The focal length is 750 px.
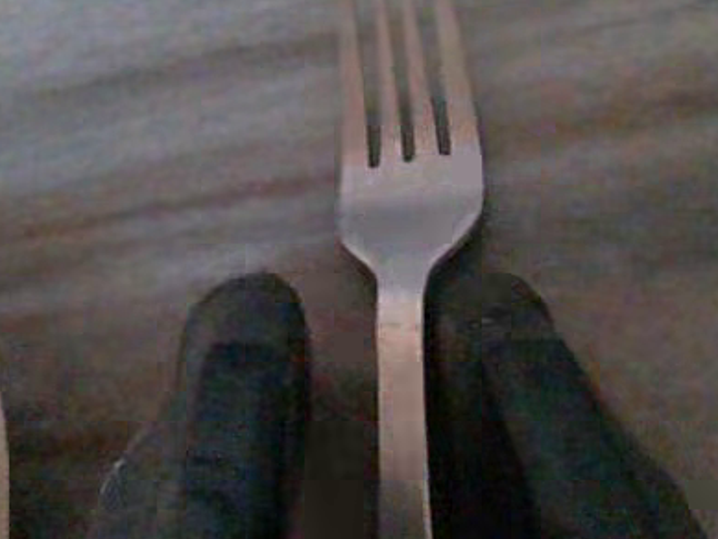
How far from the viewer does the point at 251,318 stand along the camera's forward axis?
0.09 meters

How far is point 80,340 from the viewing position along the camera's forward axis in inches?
4.56

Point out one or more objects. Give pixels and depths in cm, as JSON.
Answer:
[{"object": "fork", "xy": [401, 200], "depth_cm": 11.2}]

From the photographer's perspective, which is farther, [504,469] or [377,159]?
[377,159]

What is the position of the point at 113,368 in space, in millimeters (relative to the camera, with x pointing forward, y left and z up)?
(111, 37, -15)

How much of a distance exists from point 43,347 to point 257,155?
0.155ft

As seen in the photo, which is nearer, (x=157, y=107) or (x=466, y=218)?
(x=466, y=218)

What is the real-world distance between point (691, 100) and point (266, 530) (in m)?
0.09

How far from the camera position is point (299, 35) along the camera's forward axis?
0.458 ft

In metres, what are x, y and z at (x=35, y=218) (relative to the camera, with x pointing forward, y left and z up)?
(0.134, 0.060, 0.009)

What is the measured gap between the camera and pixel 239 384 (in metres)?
0.07

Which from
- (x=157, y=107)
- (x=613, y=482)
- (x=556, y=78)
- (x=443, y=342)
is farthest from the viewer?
(x=157, y=107)

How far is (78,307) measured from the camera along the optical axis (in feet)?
0.39

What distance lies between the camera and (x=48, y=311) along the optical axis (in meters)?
0.12

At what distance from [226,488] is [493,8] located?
0.322 feet

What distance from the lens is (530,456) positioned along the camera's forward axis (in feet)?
0.23

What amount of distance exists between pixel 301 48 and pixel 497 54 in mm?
36

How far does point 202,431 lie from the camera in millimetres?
67
